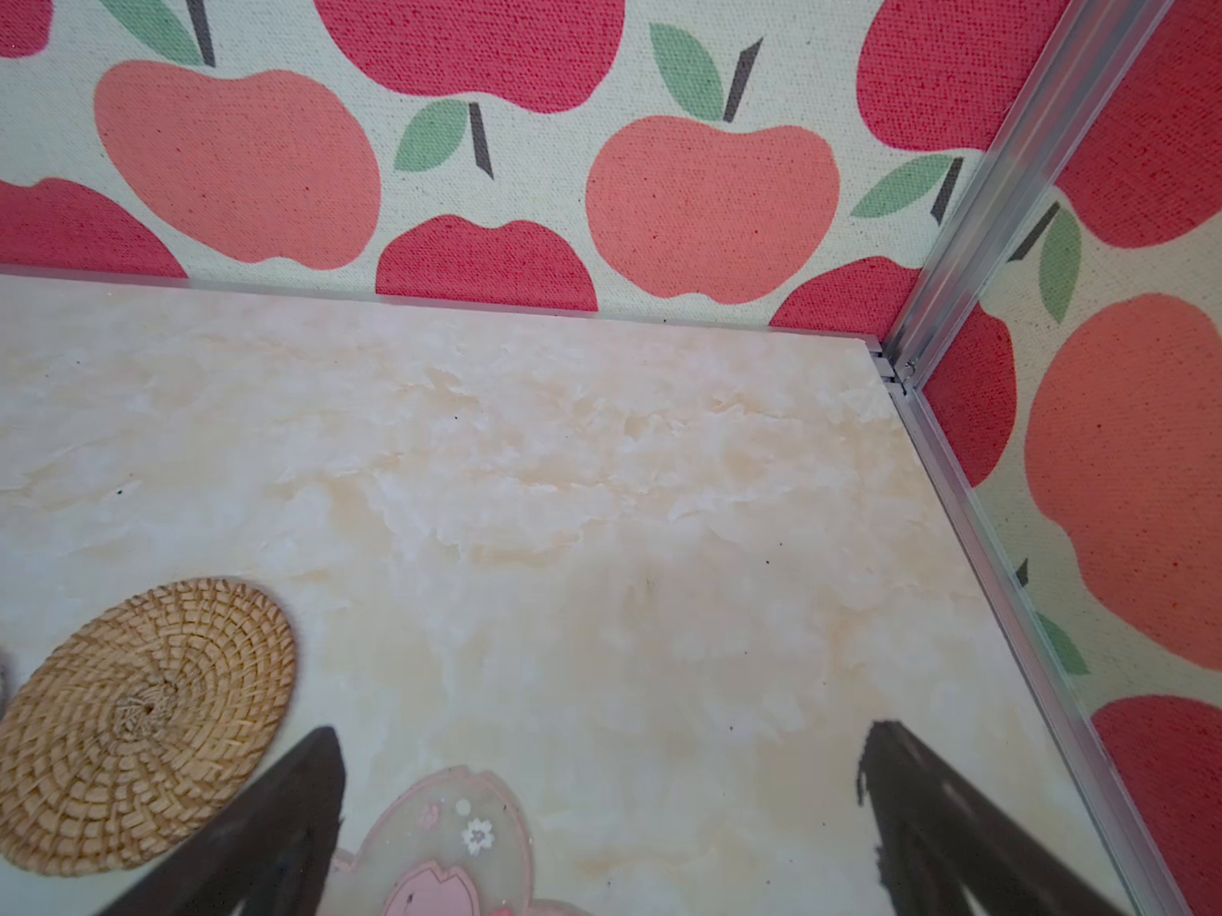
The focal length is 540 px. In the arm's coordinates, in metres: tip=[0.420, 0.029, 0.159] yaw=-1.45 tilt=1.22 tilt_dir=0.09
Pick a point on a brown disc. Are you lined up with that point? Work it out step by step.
Brown disc: pixel (139, 724)
Spot straight below the gripper: (563, 876)
Gap right in the picture ~ -0.174 m
Gap up in the picture ~ 0.046 m
Picture right, in the arm's axes = (cos(yaw), sin(yaw)) = (cos(-1.45), sin(-1.45)) = (0.121, -0.993)
Picture up, in the arm's axes = (-sin(yaw), cos(yaw)) = (0.993, 0.121)
Move = gap right * picture right + gap up * picture up = -0.174 * (0.121, -0.993) + 0.046 * (0.993, 0.121) = (0.025, 0.178) m
Target = tip + move = (0.420, 0.029) + (0.025, 0.178) = (0.445, 0.207) m
Length of the move = sqrt(0.025**2 + 0.178**2) = 0.180 m
Lined up (within 0.02 m)? 0.180 >= 0.02, so no
